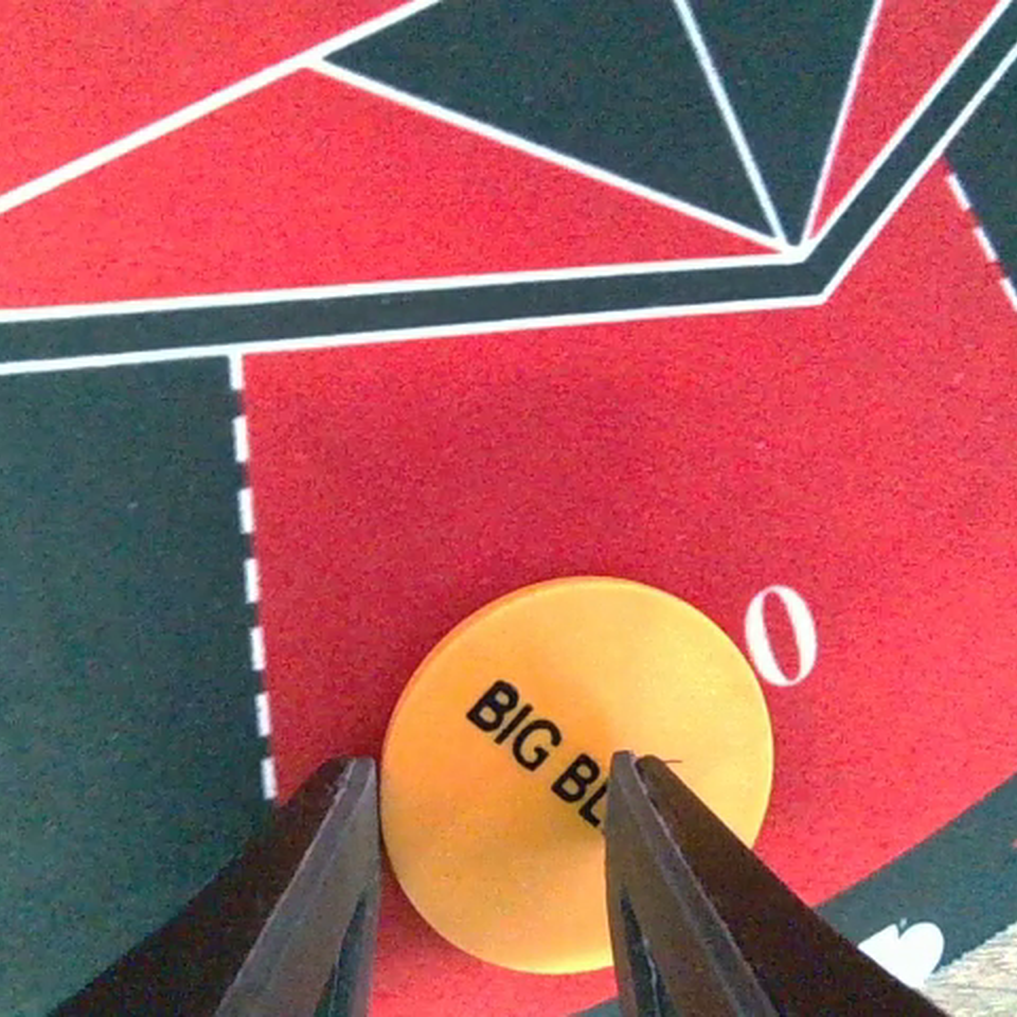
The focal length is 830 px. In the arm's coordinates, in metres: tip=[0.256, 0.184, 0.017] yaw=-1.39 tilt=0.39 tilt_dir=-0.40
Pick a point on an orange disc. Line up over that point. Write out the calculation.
Orange disc: at (571, 672)
Going straight down, the gripper lands at: (492, 806)
Error right in the image ≈ 0.009 m
Error up in the image ≈ 0.016 m
Image right, in the arm's axes = (cos(yaw), sin(yaw)) = (cos(-1.39), sin(-1.39)) = (0.180, -0.984)
Image up, in the arm's axes = (-sin(yaw), cos(yaw)) = (0.984, 0.180)
Move = error right × image right + error up × image up = 0.009 × (0.180, -0.984) + 0.016 × (0.984, 0.180) = (0.017, -0.006) m
Goal = tip + move = (0.256, 0.184) + (0.017, -0.006) = (0.273, 0.178) m
Distance to move = √(0.017² + (-0.006)²) = 0.018 m
Already lined up (within 0.02 m)? 0.018 < 0.02, so yes
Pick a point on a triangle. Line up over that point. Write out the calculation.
Triangle: at (598, 83)
Going straight down, the gripper lands at: (492, 806)
Error right in the image ≈ 0.012 m
Error up in the image ≈ 0.081 m
Image right, in the arm's axes = (cos(yaw), sin(yaw)) = (cos(-1.39), sin(-1.39)) = (0.180, -0.984)
Image up, in the arm's axes = (-sin(yaw), cos(yaw)) = (0.984, 0.180)
Move = error right × image right + error up × image up = 0.012 × (0.180, -0.984) + 0.081 × (0.984, 0.180) = (0.082, 0.003) m
Goal = tip + move = (0.256, 0.184) + (0.082, 0.003) = (0.338, 0.187) m
Distance to move = √(0.082² + 0.003²) = 0.082 m
Already lined up (within 0.02 m)? 0.082 ≥ 0.02, so no
